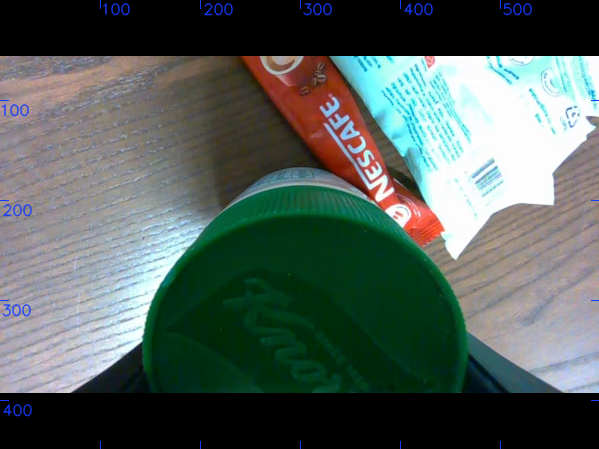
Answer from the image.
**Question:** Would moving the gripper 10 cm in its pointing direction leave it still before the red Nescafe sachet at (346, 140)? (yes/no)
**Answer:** No

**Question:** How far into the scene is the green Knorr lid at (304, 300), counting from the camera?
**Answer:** 6.4 cm

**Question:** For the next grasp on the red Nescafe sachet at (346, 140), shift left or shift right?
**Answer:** Right

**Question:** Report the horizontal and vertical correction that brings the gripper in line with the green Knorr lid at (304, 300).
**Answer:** Right by 0.2 cm, then up by 2.9 cm

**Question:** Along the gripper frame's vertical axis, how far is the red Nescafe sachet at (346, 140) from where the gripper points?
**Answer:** Up by 5.0 cm

